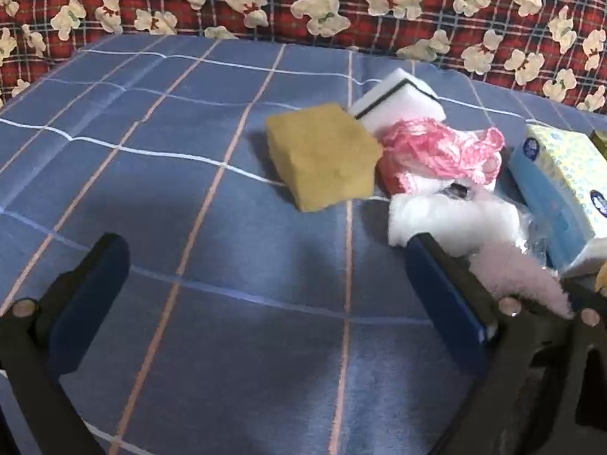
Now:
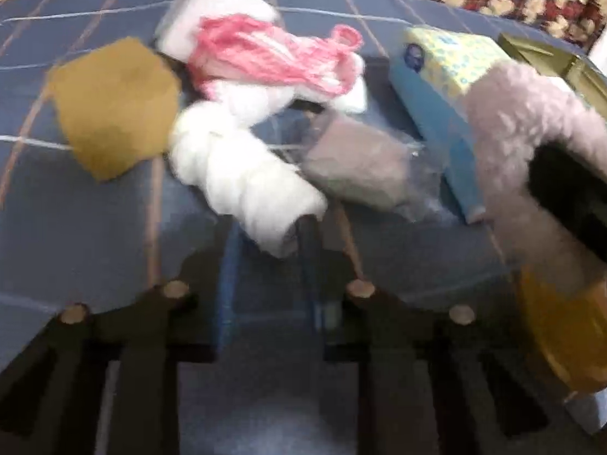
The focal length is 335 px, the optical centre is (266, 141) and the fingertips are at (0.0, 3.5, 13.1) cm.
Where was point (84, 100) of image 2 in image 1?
[311, 148]
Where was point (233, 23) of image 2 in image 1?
[428, 129]
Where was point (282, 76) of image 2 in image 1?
[453, 173]
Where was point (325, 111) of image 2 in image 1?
[469, 191]
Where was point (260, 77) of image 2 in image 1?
[439, 174]
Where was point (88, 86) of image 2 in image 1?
[312, 138]
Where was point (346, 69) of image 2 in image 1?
[491, 164]
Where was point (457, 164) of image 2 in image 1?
[557, 233]
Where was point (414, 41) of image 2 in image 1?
[532, 136]
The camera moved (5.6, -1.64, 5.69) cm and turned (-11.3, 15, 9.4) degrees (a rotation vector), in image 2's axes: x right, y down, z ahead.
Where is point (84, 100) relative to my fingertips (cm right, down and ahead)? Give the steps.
Match in image 1: (311, 148)
Lens distortion: too large to triangulate
Depth by eye ≈ 13.9 cm
Right of the camera ≈ -8.5 cm
Down from the camera ≈ -1.9 cm
Offset = (right, down, depth) − fingertips = (-8.5, -1.9, 13.9) − (0.0, 3.5, 13.1) = (-8.5, -5.4, 0.8) cm
Would the fingertips close on that exact spot? no
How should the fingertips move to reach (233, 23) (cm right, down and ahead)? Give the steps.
Match in image 1: (428, 129)
Lens distortion: too large to triangulate
Depth by eye ≈ 15.9 cm
Right of the camera ≈ -1.6 cm
Down from the camera ≈ -5.8 cm
Offset = (right, down, depth) − fingertips = (-1.6, -5.8, 15.9) − (0.0, 3.5, 13.1) = (-1.6, -9.3, 2.8) cm
Would the fingertips close on that exact spot? no
